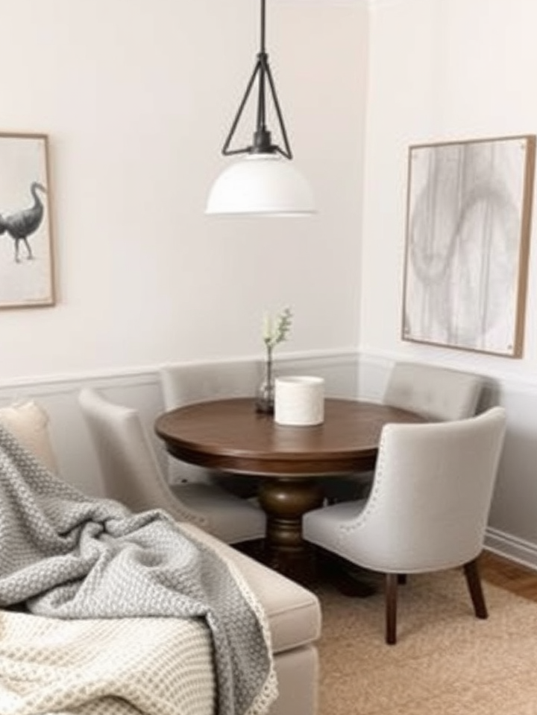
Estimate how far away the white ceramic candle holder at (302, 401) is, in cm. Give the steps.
Opposite edges: (273, 401), (324, 401)
Physical size: about 18.9 cm
Size in the image = 324 - 273 = 51 px
Focal length: about 960 px
Distance = focal length * physical size / size in the image = 960 * 18.9 / 51 = 355.8 cm
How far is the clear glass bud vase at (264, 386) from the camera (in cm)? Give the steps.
Opposite edges: (267, 348), (265, 415)
Physical size: about 27.0 cm
Size in the image = sqrt((267 - 265)^2 + (415 - 348)^2) = 67 px
Distance = focal length * physical size / size in the image = 960 * 27.0 / 67 = 386.9 cm
